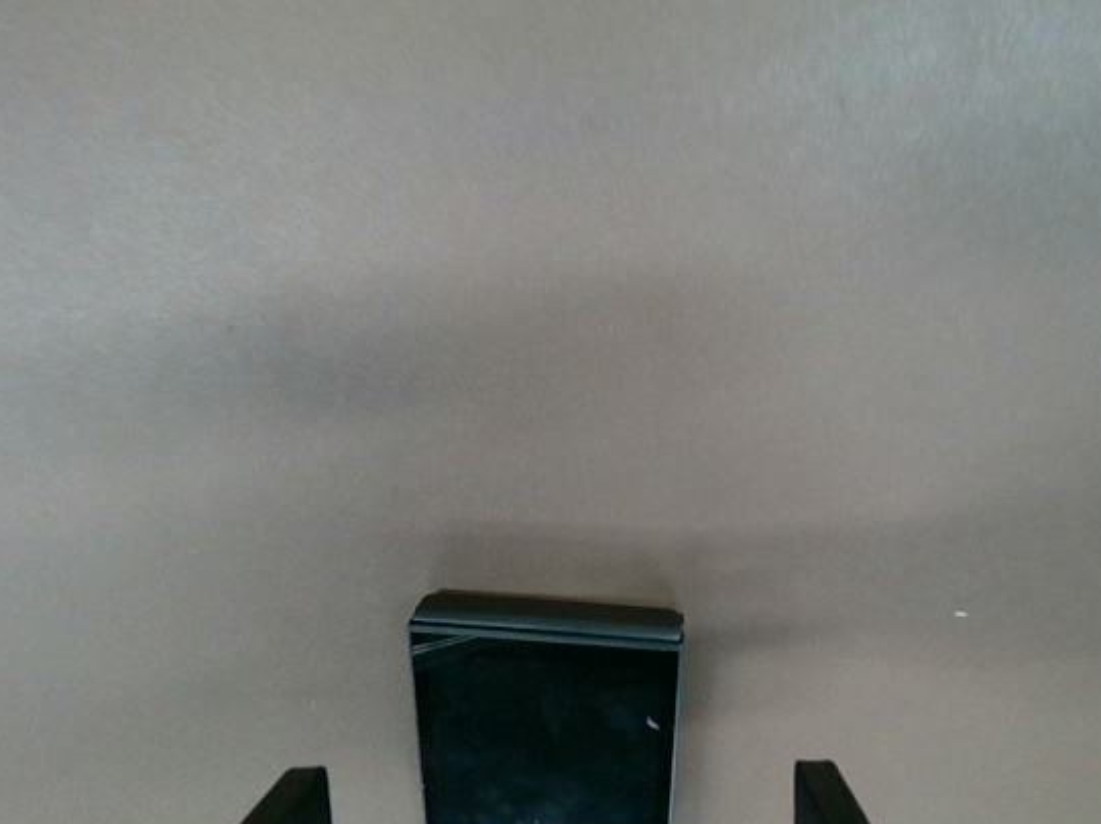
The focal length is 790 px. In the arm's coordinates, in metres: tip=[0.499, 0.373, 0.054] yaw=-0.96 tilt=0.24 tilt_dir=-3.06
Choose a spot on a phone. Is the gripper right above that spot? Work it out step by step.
Phone: pixel (544, 696)
Where the gripper would land: (590, 677)
Error right in the image ≈ -0.012 m
Error up in the image ≈ -0.006 m
Image right, in the arm's axes = (cos(yaw), sin(yaw)) = (cos(-0.96), sin(-0.96)) = (0.574, -0.819)
Image up, in the arm's axes = (-sin(yaw), cos(yaw)) = (0.819, 0.574)
Move = error right · image right + error up · image up = -0.012 · (0.574, -0.819) + (-0.006) · (0.819, 0.574) = (-0.012, 0.006) m
Goal = tip + move = (0.499, 0.373) + (-0.012, 0.006) = (0.487, 0.379) m
Distance to move = √((-0.012)² + 0.006²) = 0.013 m
Lined up (within 0.02 m)? 0.013 < 0.02, so yes
